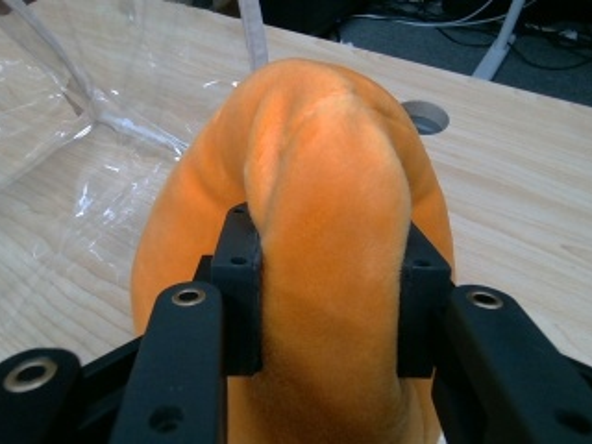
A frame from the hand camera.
Between the orange plush at (324,211) and the point at (496,221), the greater distance from the camera belongs to the point at (496,221).
The point at (232,272) sits 7.5 centimetres from the camera.
In the real scene, the orange plush at (324,211) and the point at (265,298) are separated by 2.1 centimetres, point to point.
A straight line from the point at (43,356) to the point at (232,272) would be 3.3 centimetres long.
The distance from the camera to the point at (457,324) is 6.8 centimetres.
A string stretched from the point at (457,324) to the point at (100,341) would measure 22.6 centimetres.
The point at (265,298) appears at a camera distance of 7.8 centimetres.
Comparing the point at (43,356) and the point at (100,341), the smaller distance from the camera belongs to the point at (43,356).
